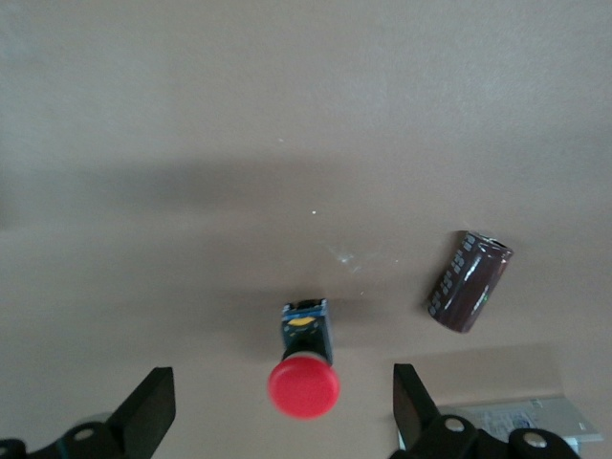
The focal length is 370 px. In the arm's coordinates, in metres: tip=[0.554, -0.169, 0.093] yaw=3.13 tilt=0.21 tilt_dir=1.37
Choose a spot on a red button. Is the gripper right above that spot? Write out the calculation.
Red button: at (302, 388)
Going straight down, the gripper lands at: (299, 281)
Offset right in the picture ≈ 0.005 m
Offset up in the picture ≈ -0.028 m
Picture right, in the arm's axes = (cos(yaw), sin(yaw)) = (cos(3.13), sin(3.13)) = (-1.000, 0.012)
Picture up, in the arm's axes = (-sin(yaw), cos(yaw)) = (-0.012, -1.000)
Move = offset right * picture right + offset up * picture up = 0.005 * (-1.000, 0.012) + (-0.028) * (-0.012, -1.000) = (-0.005, 0.028) m
New position = tip + move = (0.554, -0.169) + (-0.005, 0.028) = (0.549, -0.141) m
Length of the move = sqrt((-0.005)^2 + 0.028^2) = 0.028 m
Lined up (within 0.02 m)? 0.028 >= 0.02, so no
